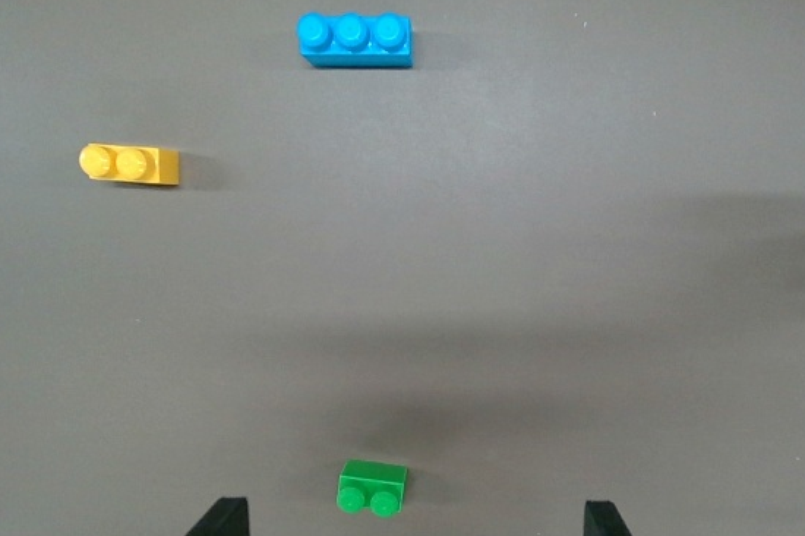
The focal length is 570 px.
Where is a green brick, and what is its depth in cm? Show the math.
Position in the image: (373, 488)
Endpoints: (339, 484), (404, 493)
Size in the image = √((404 - 339)² + (493 - 484)²) = 66 px
Real size ≈ 6.3 cm
Depth = focal length · real size / size in the image = 570 · 6.3 / 66 = 54.4 cm
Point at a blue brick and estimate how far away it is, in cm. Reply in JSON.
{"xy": [356, 40], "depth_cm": 46.7}
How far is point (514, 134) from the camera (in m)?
0.53
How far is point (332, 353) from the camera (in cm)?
56.4
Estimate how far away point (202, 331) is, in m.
0.56
